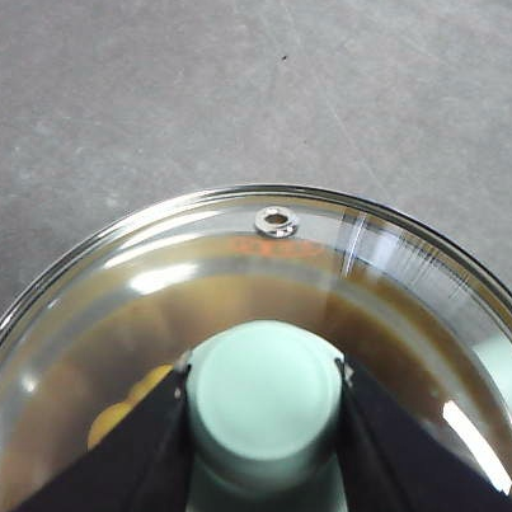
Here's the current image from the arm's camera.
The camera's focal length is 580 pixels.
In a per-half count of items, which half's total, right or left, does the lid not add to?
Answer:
left
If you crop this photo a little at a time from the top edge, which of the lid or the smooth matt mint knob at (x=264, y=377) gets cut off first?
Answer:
the lid
